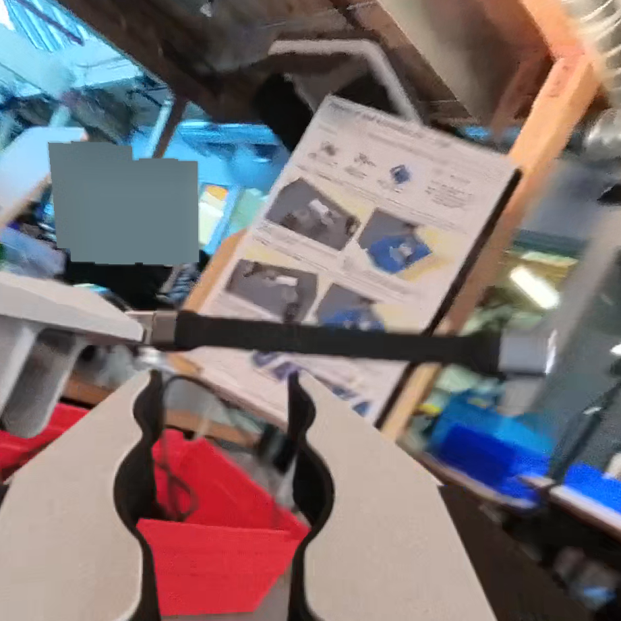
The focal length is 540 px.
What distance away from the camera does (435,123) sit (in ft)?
15.098

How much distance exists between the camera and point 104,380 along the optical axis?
87.9cm

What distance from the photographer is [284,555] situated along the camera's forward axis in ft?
1.555

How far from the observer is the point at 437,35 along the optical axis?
10.405 feet

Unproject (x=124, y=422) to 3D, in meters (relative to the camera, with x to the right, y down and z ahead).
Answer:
(-0.039, 0.024, 0.104)

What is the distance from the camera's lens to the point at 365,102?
0.921 meters

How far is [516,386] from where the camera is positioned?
4.228 meters

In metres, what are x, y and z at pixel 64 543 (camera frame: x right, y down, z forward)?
(-0.037, 0.035, 0.072)

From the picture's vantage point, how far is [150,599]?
6.7cm

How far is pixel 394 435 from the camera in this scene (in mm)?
690

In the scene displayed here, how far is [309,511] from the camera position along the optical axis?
0.100 m
